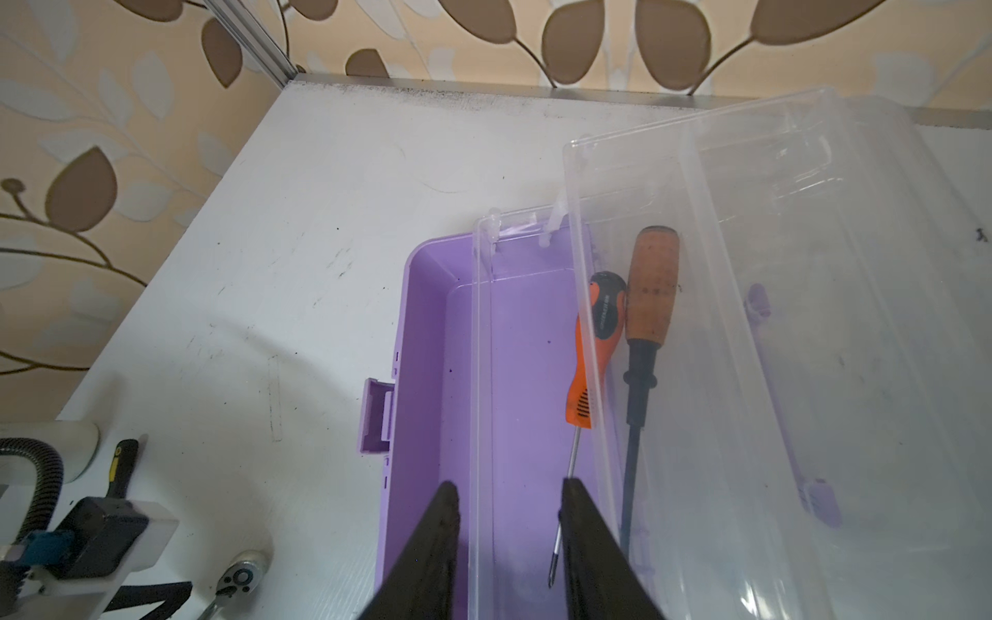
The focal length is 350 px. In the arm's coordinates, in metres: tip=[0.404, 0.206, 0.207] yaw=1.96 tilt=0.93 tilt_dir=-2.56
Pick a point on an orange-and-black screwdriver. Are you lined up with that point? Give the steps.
Orange-and-black screwdriver: at (611, 306)
Going straight down, the gripper lands at: (565, 484)
Error right in the picture ≈ 0.041 m
Error up in the picture ≈ 0.085 m
Picture right, in the arm's axes = (cos(yaw), sin(yaw)) = (cos(1.96), sin(1.96)) = (-0.379, 0.925)
Picture up, in the arm's axes = (-sin(yaw), cos(yaw)) = (-0.925, -0.379)
Move = error right · picture right + error up · picture up = 0.041 · (-0.379, 0.925) + 0.085 · (-0.925, -0.379) = (-0.094, 0.006) m
Target = tip + move = (0.404, 0.206) + (-0.094, 0.006) = (0.310, 0.212) m
Length of the move = √((-0.094)² + 0.006²) = 0.094 m
Lined up (within 0.02 m)? 0.094 ≥ 0.02, so no
